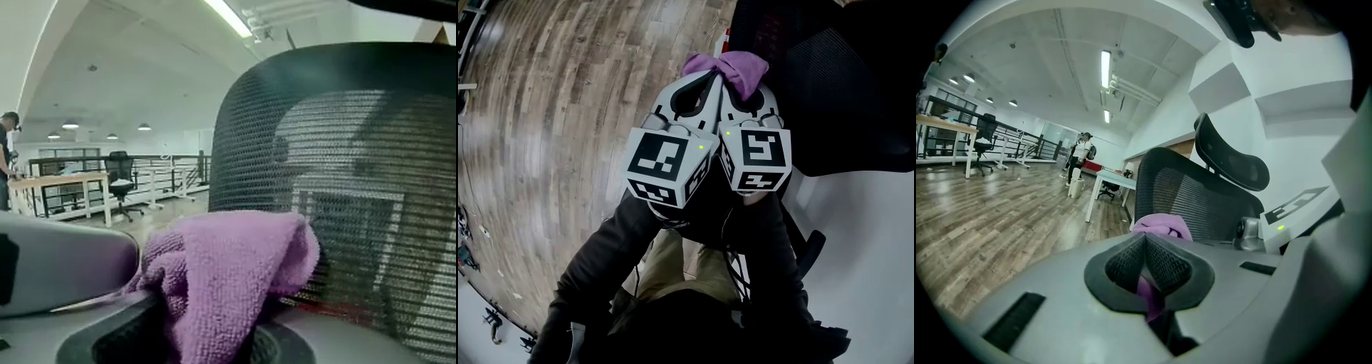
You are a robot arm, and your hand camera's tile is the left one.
Find the real distance, not the image one, between pixel [199, 280] and pixel [88, 29]. [cm] Answer in JSON.
Answer:
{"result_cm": 405.8}
How far into the scene is pixel [226, 264], counting from the camera, in cm? Answer in JSON.
Answer:
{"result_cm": 7.1}
What's nearer the camera in this picture, pixel [141, 27] or pixel [308, 56]? Answer in JSON.
Answer:
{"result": "pixel [308, 56]"}
